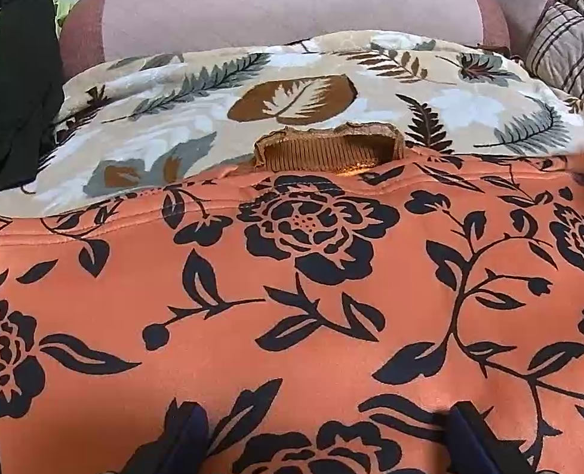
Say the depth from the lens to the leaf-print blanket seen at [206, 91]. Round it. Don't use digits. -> Forty centimetres.
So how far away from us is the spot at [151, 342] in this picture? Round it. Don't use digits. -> Thirteen centimetres.
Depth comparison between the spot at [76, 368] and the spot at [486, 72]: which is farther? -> The spot at [486, 72].
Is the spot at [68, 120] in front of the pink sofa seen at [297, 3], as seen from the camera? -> Yes.
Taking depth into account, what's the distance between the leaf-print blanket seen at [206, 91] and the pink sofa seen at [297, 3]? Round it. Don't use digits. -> Twenty-three centimetres.
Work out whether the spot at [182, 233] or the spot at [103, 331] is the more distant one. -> The spot at [182, 233].
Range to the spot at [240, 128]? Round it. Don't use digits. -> Thirty-two centimetres.
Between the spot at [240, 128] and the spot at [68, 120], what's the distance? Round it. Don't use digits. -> Twenty-five centimetres.
